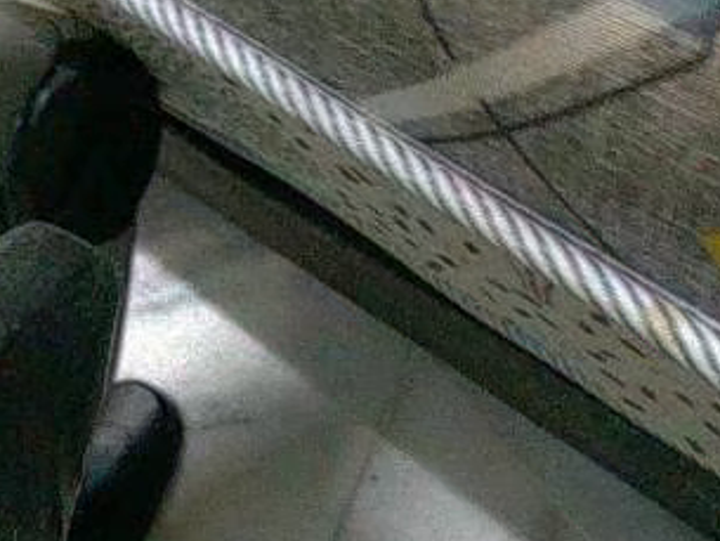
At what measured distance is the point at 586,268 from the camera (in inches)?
7.36

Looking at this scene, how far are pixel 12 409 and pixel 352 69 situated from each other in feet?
0.459

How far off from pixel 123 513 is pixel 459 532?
0.669ft

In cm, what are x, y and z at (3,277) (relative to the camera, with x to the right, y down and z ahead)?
(-3.1, 0.1, 8.3)

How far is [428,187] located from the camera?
204 mm

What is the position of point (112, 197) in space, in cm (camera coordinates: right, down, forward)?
(-9.9, -2.9, 38.7)

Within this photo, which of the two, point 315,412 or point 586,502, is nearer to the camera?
point 586,502

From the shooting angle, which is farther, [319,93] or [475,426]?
[475,426]

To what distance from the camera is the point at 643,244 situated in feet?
0.579

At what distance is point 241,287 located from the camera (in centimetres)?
66.0

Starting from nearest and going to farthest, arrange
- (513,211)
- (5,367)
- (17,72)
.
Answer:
1. (5,367)
2. (513,211)
3. (17,72)

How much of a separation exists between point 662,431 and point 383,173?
6.15 inches

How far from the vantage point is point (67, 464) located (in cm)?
8.6

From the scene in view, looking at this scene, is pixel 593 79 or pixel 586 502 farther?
pixel 586 502

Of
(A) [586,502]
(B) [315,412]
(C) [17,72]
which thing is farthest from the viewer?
(B) [315,412]

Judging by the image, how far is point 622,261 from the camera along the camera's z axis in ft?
0.602

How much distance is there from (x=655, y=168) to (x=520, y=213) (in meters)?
0.041

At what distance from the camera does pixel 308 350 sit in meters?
0.632

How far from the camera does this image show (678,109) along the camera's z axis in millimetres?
147

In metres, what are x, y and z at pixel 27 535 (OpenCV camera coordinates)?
(-0.026, 0.021, 0.076)

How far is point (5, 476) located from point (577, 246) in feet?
0.449

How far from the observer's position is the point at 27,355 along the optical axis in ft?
0.245
